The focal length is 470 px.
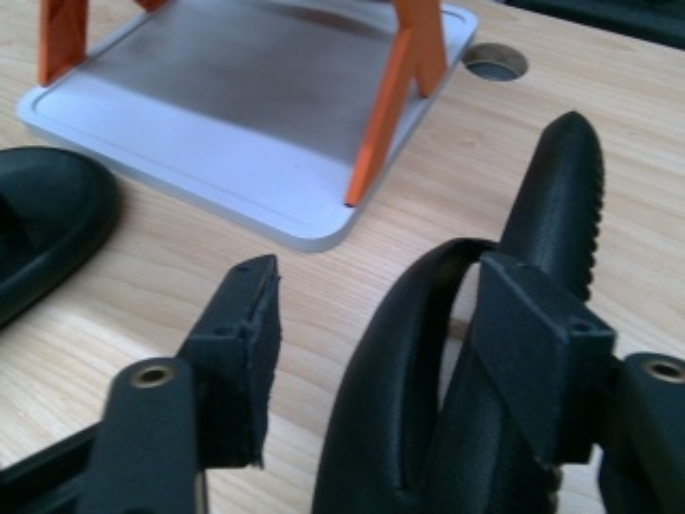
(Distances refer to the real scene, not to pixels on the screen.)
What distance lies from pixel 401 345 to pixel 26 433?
0.174 metres

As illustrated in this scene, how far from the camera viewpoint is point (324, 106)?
0.307m

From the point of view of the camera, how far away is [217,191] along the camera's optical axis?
264mm

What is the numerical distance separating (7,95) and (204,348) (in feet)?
1.183

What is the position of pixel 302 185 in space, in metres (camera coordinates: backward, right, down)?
(-0.267, -0.023, -0.041)

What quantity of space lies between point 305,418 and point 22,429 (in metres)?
0.122

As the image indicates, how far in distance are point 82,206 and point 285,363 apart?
137 millimetres

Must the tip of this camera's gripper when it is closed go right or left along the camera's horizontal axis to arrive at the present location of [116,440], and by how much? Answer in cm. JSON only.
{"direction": "left", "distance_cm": 3.5}

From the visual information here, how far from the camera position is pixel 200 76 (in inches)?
12.90

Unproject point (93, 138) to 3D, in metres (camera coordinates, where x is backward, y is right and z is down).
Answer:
(-0.290, -0.157, -0.075)

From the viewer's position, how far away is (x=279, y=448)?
194 mm

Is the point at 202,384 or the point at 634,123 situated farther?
the point at 634,123

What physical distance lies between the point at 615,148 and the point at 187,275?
0.272 meters

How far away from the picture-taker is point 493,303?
9.2cm

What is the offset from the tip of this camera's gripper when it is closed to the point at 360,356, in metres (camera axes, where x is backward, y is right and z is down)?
(-0.022, -0.003, 0.022)

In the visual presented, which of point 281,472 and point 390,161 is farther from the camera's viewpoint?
point 390,161

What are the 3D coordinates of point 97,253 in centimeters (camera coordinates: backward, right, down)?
(-25.0, -13.3, -0.2)

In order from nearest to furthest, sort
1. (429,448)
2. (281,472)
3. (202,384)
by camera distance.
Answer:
(202,384)
(429,448)
(281,472)

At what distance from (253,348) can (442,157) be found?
0.243 meters

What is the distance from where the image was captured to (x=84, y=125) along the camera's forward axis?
0.298 m

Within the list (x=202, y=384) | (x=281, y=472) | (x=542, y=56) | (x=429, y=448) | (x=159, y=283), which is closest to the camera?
(x=202, y=384)

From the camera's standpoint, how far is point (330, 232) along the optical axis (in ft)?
0.802

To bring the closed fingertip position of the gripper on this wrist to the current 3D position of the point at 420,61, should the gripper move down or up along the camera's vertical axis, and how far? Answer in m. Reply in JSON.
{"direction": "up", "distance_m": 0.113}

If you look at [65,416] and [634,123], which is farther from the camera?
[634,123]

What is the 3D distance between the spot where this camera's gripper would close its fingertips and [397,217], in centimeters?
15.6

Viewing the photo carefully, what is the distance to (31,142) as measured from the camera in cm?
30.0

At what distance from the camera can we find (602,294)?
0.236 meters
